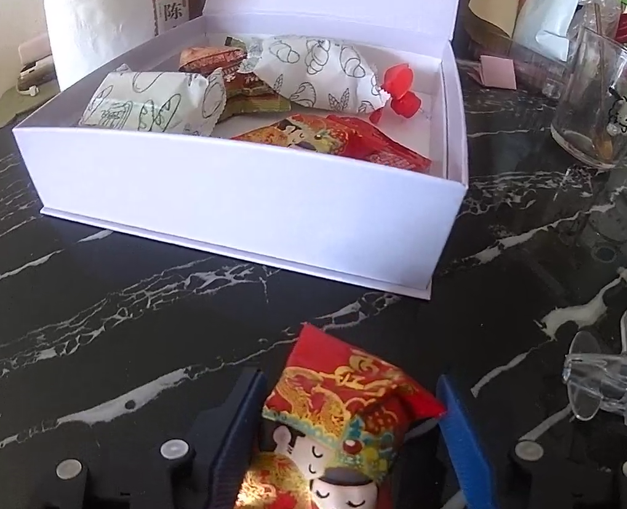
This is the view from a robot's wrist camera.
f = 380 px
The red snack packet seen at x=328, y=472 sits 0.085 m from the camera.
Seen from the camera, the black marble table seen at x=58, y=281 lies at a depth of 0.155 m.
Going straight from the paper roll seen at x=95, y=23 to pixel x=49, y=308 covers 0.204 m.
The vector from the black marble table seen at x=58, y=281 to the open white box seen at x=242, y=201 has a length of 0.105 m.
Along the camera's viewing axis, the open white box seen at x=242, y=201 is 0.144 m out.
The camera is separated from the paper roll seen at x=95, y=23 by 0.204 m.
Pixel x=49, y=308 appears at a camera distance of 0.145 m.
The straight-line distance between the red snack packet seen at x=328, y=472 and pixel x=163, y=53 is 0.303 m.
